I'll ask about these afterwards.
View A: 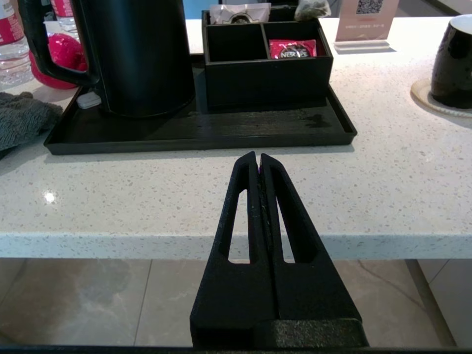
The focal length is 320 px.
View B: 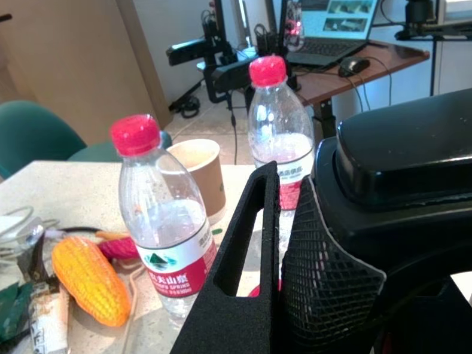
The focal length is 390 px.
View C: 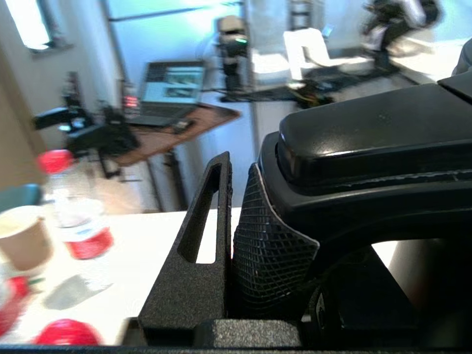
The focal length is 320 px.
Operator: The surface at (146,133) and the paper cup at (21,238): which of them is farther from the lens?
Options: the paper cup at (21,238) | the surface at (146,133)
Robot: the surface at (146,133)
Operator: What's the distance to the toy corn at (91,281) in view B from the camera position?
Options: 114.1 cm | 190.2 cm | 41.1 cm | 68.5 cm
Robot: 41.1 cm
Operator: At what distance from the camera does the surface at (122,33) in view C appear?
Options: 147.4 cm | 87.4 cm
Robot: 147.4 cm
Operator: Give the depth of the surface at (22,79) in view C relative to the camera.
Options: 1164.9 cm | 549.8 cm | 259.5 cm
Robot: 259.5 cm
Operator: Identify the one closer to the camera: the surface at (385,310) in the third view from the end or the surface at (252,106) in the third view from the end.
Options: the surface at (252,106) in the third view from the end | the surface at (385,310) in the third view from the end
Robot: the surface at (252,106) in the third view from the end
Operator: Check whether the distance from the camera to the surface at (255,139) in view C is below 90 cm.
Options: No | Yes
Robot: No
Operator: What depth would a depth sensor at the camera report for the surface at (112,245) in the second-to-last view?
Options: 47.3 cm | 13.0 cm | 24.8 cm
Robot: 47.3 cm
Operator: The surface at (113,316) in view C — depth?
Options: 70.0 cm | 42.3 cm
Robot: 42.3 cm
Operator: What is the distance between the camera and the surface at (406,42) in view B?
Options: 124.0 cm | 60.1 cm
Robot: 124.0 cm
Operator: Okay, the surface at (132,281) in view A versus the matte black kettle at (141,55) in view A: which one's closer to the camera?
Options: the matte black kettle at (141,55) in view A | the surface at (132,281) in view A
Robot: the matte black kettle at (141,55) in view A
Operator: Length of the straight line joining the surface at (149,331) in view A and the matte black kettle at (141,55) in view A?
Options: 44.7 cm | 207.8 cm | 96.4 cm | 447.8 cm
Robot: 96.4 cm
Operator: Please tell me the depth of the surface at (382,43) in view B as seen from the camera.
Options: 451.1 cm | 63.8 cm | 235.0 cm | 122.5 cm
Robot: 122.5 cm
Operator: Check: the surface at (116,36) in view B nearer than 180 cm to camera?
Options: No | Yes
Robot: No
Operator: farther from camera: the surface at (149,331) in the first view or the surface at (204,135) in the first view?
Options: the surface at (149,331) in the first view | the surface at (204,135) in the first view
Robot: the surface at (149,331) in the first view
